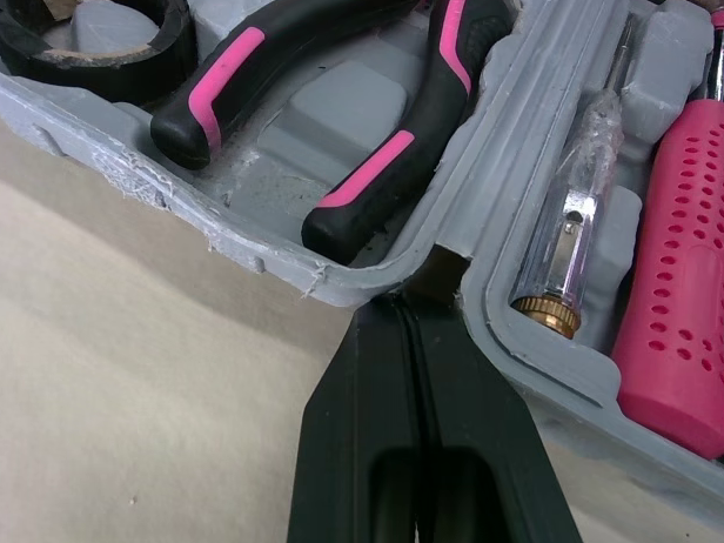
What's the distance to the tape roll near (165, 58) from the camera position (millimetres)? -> Roughly 100 millimetres.
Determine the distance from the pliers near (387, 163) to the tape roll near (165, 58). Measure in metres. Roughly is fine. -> Roughly 0.06 metres.
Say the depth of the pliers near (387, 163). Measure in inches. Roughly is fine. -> Roughly 4 inches.
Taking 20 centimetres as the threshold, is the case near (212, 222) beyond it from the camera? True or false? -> False.
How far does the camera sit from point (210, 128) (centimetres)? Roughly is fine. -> Roughly 9 centimetres.
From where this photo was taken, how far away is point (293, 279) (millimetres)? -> Roughly 88 millimetres.
